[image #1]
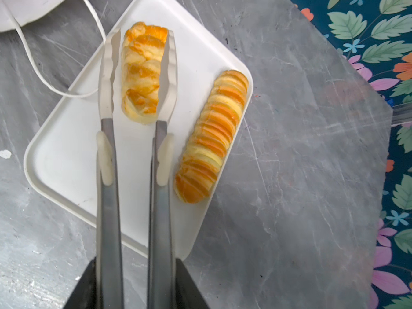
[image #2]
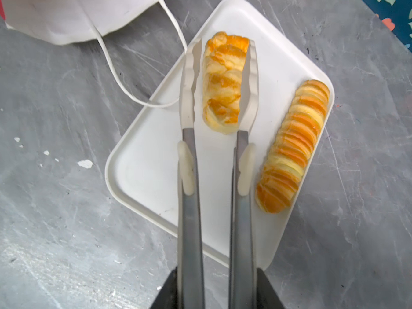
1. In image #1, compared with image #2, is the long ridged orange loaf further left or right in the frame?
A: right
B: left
B
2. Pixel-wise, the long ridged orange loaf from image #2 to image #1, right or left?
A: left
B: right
A
